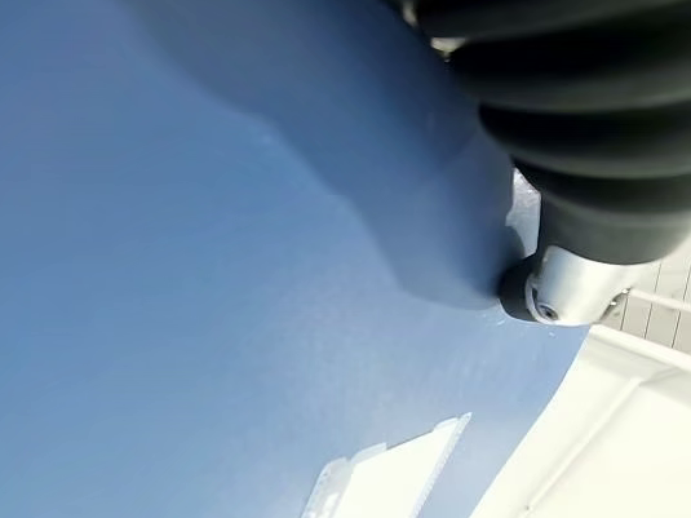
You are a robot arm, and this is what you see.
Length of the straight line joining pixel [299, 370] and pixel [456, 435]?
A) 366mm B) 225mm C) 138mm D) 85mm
D
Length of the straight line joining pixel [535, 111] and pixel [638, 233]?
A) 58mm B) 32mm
B
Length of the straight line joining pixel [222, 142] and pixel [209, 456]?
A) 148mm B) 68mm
B
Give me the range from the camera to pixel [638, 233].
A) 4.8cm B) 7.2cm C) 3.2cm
B
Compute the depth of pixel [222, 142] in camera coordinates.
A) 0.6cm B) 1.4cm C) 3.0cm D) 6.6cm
D
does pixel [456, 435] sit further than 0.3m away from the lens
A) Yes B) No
B
